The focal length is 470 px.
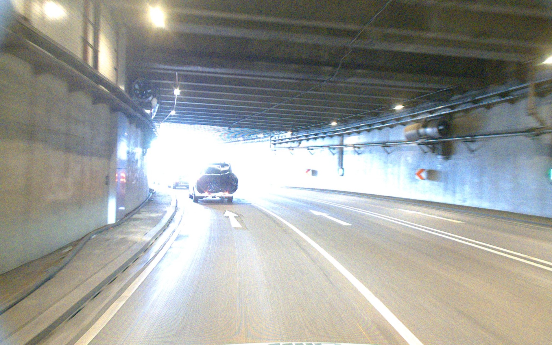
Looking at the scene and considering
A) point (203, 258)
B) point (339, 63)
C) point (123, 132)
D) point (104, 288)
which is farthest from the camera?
point (339, 63)

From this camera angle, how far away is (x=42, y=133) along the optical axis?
728cm

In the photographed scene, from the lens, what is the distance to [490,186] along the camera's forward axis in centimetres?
1821

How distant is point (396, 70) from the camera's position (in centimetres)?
1796

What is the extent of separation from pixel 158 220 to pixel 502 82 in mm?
13429

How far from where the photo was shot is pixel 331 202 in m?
22.0

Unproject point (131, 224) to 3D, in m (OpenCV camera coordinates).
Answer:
(-3.78, 1.29, 12.25)

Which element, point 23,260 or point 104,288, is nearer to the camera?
point 104,288

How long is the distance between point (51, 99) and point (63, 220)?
2102mm

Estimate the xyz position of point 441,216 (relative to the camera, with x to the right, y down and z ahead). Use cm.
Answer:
(541, 139, 1527)

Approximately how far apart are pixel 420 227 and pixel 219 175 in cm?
996

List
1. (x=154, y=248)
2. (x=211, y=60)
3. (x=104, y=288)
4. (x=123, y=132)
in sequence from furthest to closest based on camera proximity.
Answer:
(x=211, y=60)
(x=123, y=132)
(x=154, y=248)
(x=104, y=288)

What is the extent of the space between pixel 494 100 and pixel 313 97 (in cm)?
851

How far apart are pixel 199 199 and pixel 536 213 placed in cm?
1349

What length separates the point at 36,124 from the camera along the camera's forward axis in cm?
704

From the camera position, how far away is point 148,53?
14.2 m

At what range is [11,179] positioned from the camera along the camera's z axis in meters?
6.32

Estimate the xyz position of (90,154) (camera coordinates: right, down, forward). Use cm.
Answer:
(-390, -37, 985)

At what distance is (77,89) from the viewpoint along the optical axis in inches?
334

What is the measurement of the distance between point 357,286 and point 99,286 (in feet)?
11.1

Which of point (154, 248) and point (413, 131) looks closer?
point (154, 248)

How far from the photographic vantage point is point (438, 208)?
18.3 m

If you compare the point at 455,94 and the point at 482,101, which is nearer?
the point at 482,101
